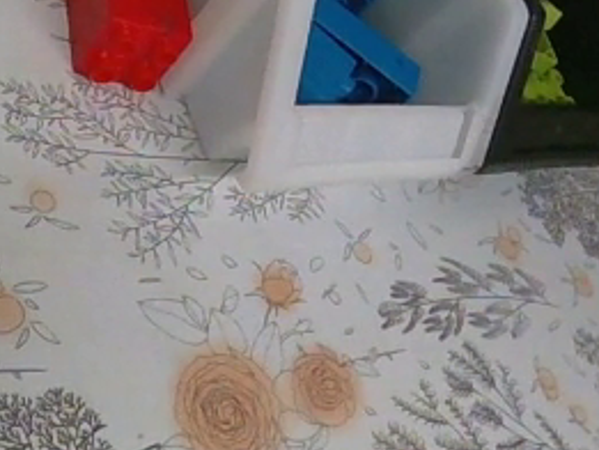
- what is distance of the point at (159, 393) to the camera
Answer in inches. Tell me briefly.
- The point at (159, 393) sits about 10.6 inches away.
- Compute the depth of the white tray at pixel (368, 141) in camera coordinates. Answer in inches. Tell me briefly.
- Somewhere near 12.7 inches.
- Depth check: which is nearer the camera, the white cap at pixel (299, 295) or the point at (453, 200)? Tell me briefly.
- I'd need a view that shows the white cap, and this one doesn't.
